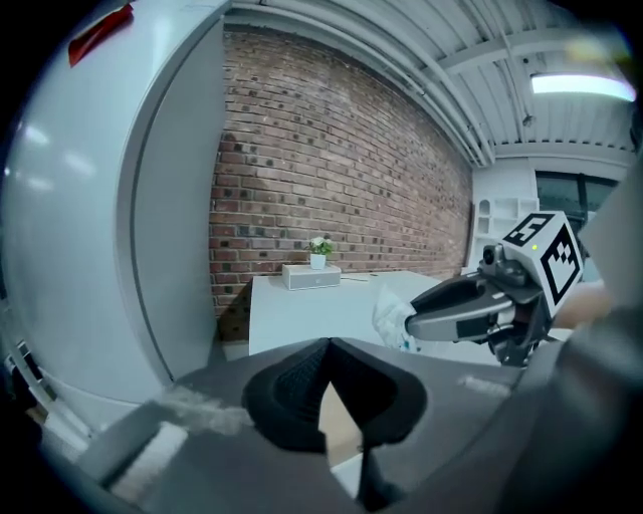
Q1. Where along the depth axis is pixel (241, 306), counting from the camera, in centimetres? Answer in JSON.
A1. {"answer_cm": 71.6}

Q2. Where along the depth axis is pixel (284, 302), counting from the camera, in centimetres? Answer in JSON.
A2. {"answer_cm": 49.1}

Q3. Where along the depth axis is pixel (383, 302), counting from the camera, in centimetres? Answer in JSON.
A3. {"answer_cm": 15.5}

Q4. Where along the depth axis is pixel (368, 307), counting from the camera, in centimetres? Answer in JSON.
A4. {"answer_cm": 52.5}

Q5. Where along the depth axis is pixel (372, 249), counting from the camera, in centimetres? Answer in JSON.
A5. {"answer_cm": 102.3}

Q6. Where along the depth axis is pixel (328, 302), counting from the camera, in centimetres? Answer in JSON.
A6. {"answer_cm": 53.0}

